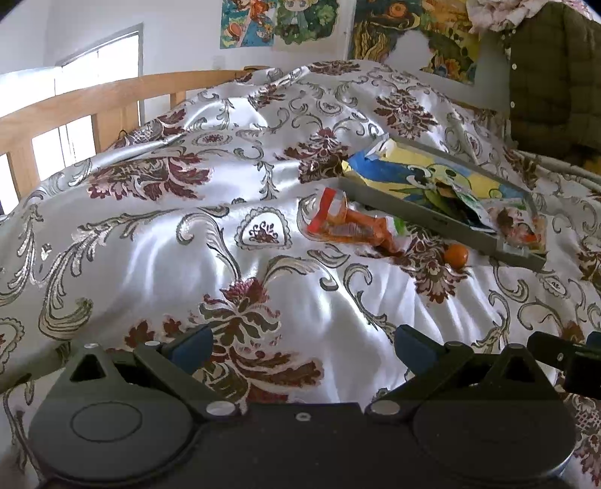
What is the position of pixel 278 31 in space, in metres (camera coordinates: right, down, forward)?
(-0.104, -0.939, 0.874)

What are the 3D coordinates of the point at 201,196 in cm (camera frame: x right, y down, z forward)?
(-12.2, -7.4, 31.5)

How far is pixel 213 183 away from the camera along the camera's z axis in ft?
1.10

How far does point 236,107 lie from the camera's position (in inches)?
20.71

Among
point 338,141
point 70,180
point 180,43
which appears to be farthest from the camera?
point 180,43

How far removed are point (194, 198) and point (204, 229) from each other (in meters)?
0.09

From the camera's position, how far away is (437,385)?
66 millimetres

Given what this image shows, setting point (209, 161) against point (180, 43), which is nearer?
point (209, 161)

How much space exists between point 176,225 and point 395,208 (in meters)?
0.31

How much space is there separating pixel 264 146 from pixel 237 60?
0.82 meters

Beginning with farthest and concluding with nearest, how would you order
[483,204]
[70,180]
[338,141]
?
1. [338,141]
2. [483,204]
3. [70,180]

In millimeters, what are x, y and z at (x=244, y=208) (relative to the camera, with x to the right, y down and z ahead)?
(-64, -54, 297)

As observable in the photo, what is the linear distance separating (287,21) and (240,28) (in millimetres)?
210

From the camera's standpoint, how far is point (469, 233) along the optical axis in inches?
13.86

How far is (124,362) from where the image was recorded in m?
0.07

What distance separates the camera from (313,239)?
33.3 centimetres

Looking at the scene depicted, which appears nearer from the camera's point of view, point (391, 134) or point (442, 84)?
point (391, 134)

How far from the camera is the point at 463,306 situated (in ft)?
0.85

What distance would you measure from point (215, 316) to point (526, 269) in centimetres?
37.9

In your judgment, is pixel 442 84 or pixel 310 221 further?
pixel 442 84

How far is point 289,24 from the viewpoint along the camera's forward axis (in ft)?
2.79

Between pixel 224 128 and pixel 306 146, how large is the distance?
0.575 ft

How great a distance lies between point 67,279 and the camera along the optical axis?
0.17 m
